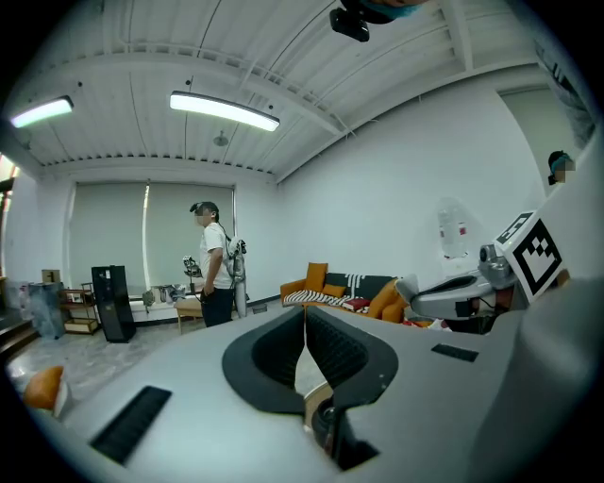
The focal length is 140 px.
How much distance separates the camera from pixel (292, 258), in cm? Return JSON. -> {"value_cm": 324.3}
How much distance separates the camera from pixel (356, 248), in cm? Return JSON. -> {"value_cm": 203.8}
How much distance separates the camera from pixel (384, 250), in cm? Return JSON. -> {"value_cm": 171.1}
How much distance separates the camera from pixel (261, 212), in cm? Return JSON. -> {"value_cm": 330.5}
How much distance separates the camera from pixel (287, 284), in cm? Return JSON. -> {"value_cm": 237.4}
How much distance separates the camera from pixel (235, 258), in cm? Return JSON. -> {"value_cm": 129.0}
